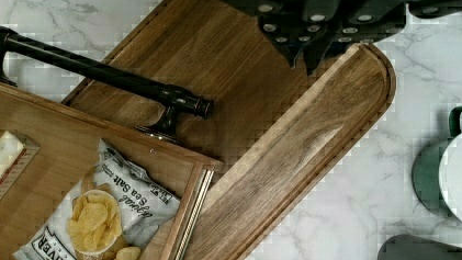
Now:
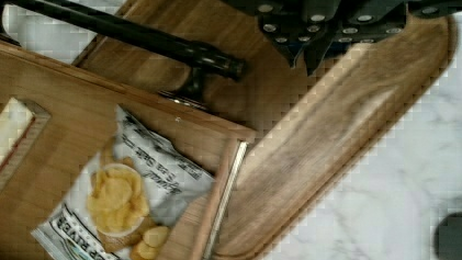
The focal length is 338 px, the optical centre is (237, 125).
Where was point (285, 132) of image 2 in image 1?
[249, 163]
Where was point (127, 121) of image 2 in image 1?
[108, 152]
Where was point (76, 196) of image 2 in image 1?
[57, 220]
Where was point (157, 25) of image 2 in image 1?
[140, 69]
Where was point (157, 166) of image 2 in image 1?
[131, 191]
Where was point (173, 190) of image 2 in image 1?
[144, 213]
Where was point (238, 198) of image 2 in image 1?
[205, 222]
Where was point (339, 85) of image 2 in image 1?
[295, 122]
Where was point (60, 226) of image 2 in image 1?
[41, 246]
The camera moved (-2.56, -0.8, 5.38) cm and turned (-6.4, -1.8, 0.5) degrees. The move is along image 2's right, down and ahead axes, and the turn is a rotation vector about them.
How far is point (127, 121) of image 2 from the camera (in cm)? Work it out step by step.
Match in image 1: (108, 152)
Lens distortion: small
Without the rotation = (108, 152) rotated by (6.4, 1.8, -0.5) degrees = (120, 115)
Shift in x = 120 - 127 = -7 px, too small to triangulate
Depth: about 34.7 cm
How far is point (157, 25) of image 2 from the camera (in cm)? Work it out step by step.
Match in image 1: (140, 69)
Lens distortion: small
Without the rotation = (140, 69) rotated by (6.4, 1.8, -0.5) degrees = (148, 31)
Shift in x = 148 - 157 = -9 px, too small to triangulate
Depth: about 39.2 cm
